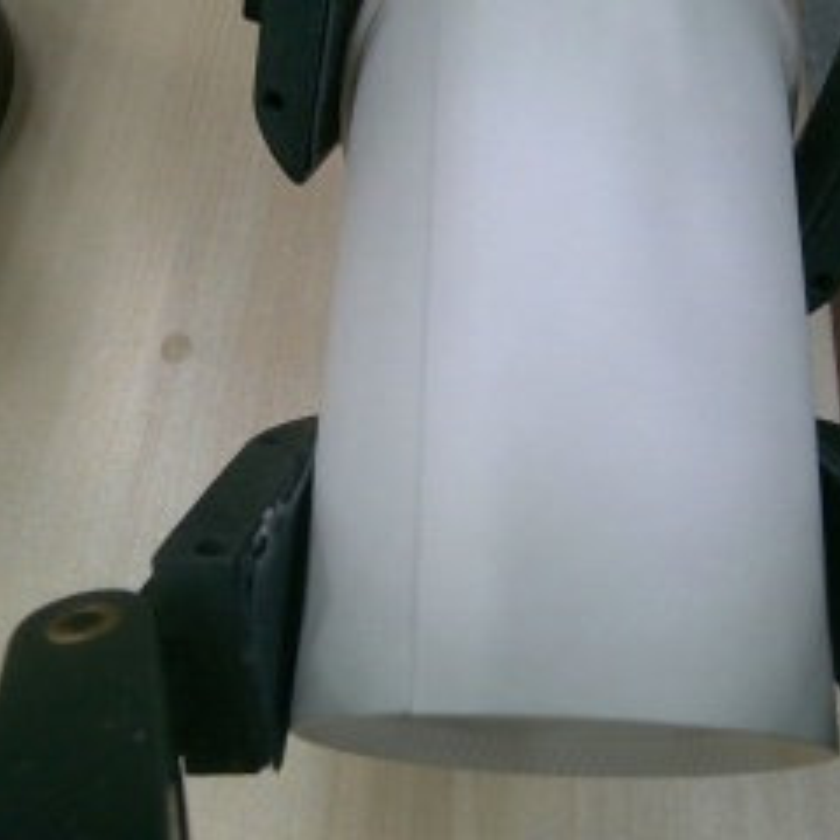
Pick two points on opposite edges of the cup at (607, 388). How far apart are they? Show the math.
Real size ≈ 4.9 cm
Endpoints: (327, 388), (810, 388)
Apparent size = 810 - 327 = 483 px
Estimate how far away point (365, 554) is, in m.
0.068
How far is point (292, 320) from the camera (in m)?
0.165
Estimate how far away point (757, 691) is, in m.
0.062
